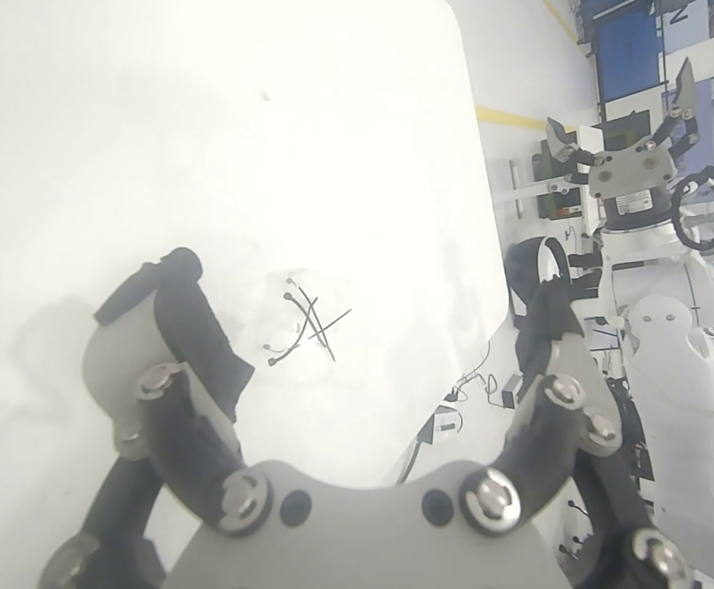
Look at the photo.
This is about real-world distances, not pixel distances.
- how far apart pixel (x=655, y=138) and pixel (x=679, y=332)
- Looks like 7.9 in.
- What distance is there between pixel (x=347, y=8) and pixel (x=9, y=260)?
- Just about 15.6 in.
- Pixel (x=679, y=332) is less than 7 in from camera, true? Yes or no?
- no
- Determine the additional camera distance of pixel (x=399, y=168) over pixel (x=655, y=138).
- 4.8 in.
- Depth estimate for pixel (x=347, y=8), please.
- The camera is 14.1 in from pixel (x=347, y=8).
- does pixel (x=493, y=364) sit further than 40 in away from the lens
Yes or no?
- yes
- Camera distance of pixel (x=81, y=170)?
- I'd estimate 8.0 in.
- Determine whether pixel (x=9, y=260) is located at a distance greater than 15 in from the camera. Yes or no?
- no
